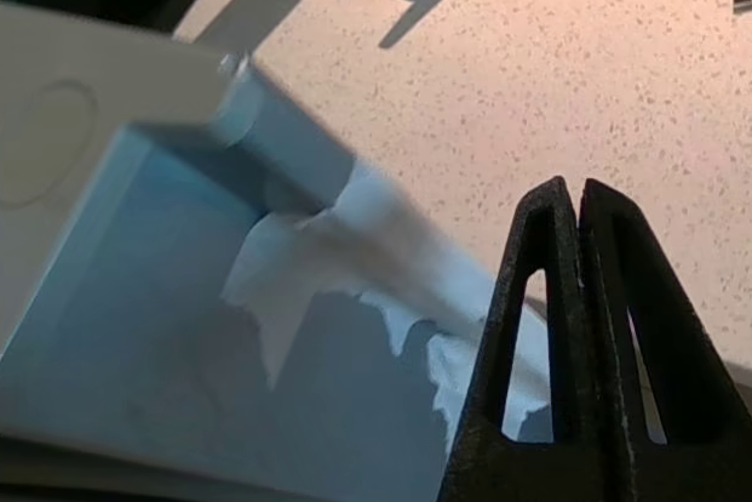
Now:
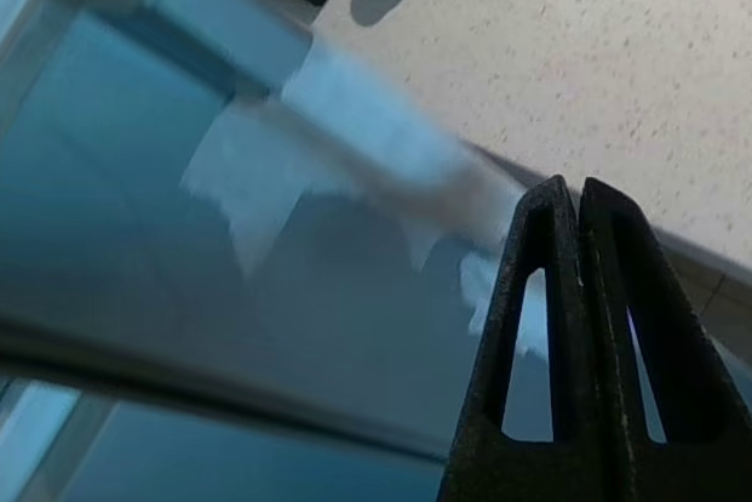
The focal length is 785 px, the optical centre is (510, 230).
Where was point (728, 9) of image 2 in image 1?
[555, 87]
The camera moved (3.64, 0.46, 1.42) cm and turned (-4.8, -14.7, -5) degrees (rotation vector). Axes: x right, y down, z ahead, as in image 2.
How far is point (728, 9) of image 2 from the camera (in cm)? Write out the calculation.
In image 1: (555, 87)
Lens distortion: small
Without the rotation = (555, 87) rotated by (4.8, 14.7, 5) degrees = (784, 22)
Parallax in x = 784 - 728 = 56 px
Pixels from centre = 784 - 510 = 274 px
Depth = (focal length * move right - pixels from centre * move ahead) / parallax = (785 * 3.64 - 274 * 1.42) / 56 = (2857.4 - 389.08) / 56 = 2468.32 / 56 = 44.1 cm
